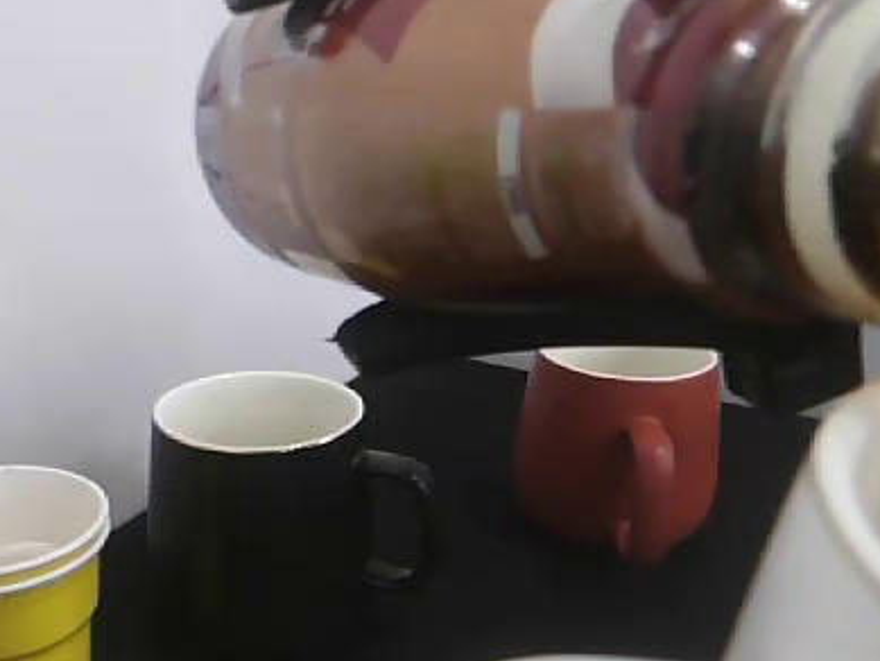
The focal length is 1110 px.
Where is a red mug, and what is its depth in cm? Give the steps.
Location: (618, 451)
Opposite edges: (516, 455), (718, 455)
Size in pixels = 718 - 516 = 202 px
Actual size ≈ 9.1 cm
Distance from the camera = focal length × actual size / size in pixels = 1110 × 9.1 / 202 = 50.0 cm
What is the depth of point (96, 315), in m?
0.486
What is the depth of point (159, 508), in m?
0.428
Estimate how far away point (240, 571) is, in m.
0.412
